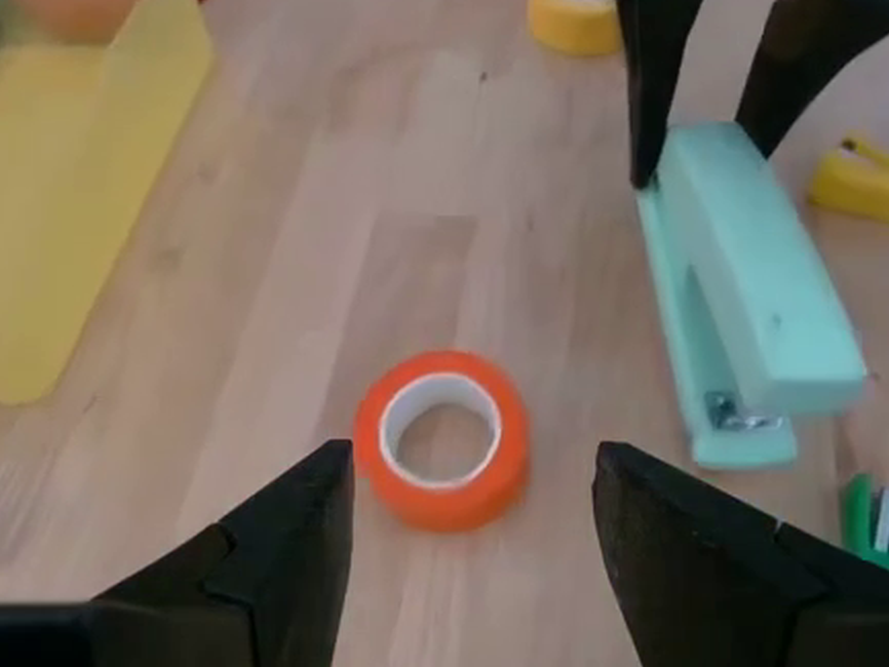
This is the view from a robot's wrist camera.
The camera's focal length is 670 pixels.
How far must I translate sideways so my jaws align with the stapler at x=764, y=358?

Centering the tool tip on the stapler at x=764, y=358 calls for a sideways translation of 0.083 meters to the right.

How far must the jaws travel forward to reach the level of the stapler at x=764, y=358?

Along the gripper's pointing direction, the stapler at x=764, y=358 lies ahead of the fingertips by 0.066 meters.

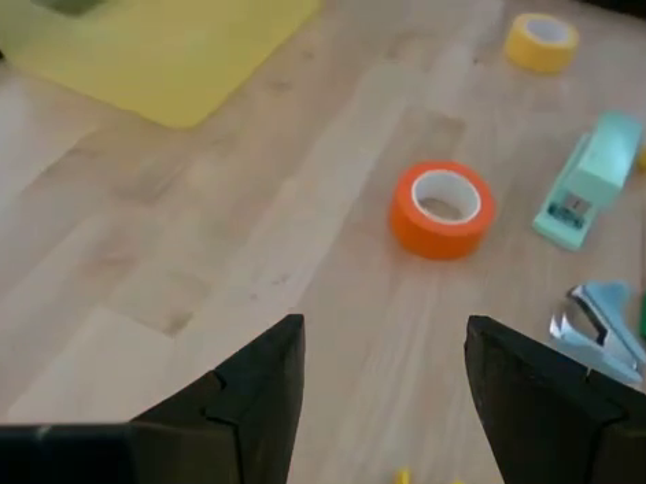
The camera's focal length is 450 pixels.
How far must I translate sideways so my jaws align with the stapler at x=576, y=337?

Centering the tool tip on the stapler at x=576, y=337 calls for a sideways translation of 0.107 meters to the right.

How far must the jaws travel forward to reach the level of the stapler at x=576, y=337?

Along the gripper's pointing direction, the stapler at x=576, y=337 lies ahead of the fingertips by 0.096 meters.

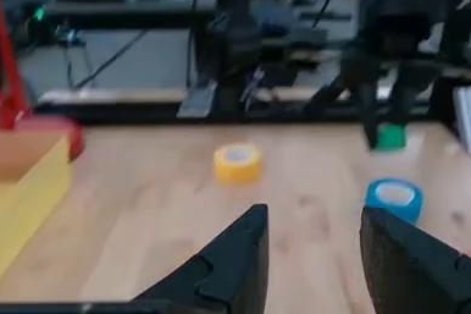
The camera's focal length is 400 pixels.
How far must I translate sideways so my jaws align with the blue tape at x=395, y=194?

Centering the tool tip on the blue tape at x=395, y=194 calls for a sideways translation of 0.125 meters to the right.

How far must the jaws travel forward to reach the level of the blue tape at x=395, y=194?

Along the gripper's pointing direction, the blue tape at x=395, y=194 lies ahead of the fingertips by 0.305 meters.

